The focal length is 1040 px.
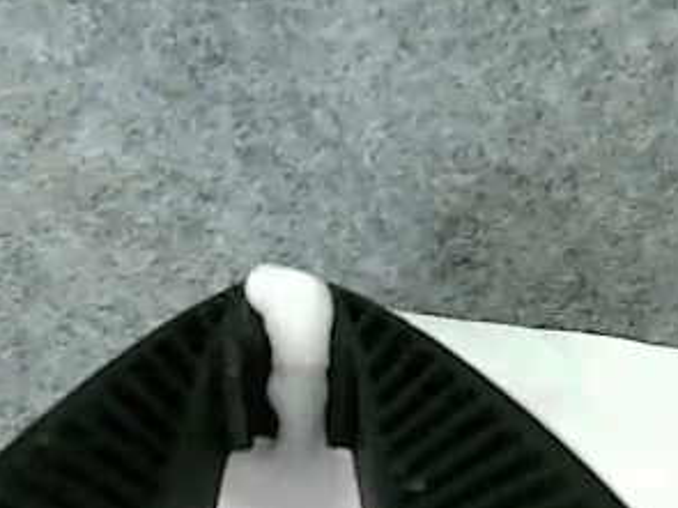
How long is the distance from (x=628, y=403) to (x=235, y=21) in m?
0.082

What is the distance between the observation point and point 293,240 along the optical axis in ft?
0.534

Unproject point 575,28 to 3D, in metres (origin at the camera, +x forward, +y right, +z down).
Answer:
(0.149, 0.034, -0.033)

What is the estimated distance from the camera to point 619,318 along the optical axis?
0.166m

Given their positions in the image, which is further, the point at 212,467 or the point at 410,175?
the point at 410,175

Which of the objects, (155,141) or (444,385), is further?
(155,141)

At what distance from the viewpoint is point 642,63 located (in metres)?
0.151

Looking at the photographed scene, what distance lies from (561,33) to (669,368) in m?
0.054

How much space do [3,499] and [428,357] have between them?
0.154 ft

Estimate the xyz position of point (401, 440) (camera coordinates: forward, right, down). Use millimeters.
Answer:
(104, 6, 18)

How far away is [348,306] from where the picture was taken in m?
0.131

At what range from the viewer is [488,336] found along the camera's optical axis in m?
0.165

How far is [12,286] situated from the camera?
167 mm

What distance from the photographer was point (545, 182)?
6.23 inches

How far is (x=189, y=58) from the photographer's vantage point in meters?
0.152

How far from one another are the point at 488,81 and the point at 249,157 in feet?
0.123

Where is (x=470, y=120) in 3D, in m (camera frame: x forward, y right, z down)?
(0.155, 0.020, -0.020)

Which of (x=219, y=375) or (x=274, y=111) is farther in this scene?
(x=274, y=111)

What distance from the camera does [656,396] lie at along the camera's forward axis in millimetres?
162

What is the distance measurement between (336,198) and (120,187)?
0.033 metres
